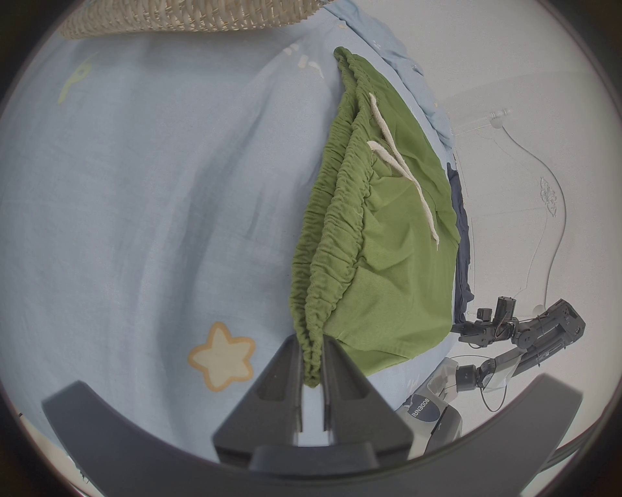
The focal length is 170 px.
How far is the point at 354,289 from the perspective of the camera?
9.8 centimetres

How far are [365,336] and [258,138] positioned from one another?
152 mm

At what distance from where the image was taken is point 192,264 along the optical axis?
0.222 feet

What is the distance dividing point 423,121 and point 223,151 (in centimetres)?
66.3

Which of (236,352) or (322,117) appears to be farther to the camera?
(322,117)

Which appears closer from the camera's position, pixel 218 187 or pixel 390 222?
pixel 218 187

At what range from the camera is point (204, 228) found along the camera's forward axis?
0.237ft

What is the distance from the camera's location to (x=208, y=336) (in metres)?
0.07

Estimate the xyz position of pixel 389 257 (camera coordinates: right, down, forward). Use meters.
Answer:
(0.057, 0.006, 0.114)

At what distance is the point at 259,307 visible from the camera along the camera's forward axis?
0.283 ft

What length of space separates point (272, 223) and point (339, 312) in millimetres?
66

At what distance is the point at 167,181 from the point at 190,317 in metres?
0.07

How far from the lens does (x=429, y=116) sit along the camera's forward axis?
50.2 centimetres

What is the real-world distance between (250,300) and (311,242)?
46mm

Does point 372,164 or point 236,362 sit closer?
point 236,362

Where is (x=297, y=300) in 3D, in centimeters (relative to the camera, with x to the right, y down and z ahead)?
(-0.7, 2.9, 9.2)

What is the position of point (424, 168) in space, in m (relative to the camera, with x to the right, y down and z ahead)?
(0.159, -0.112, 0.193)

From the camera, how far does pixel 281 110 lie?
10.0cm

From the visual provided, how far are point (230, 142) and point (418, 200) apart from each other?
0.575ft

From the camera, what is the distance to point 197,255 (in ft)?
0.23

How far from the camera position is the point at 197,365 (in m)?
0.06
